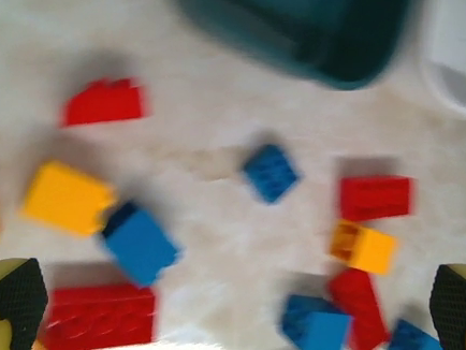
1. Which side of the red lego at pixel column 104, row 317 would you tap to send it away from the middle of the picture, left or right?
right
2. Swinging the camera to the right, is the red lego at pixel column 104, row 317 lost from view earlier or later than the middle of the current shot?
earlier
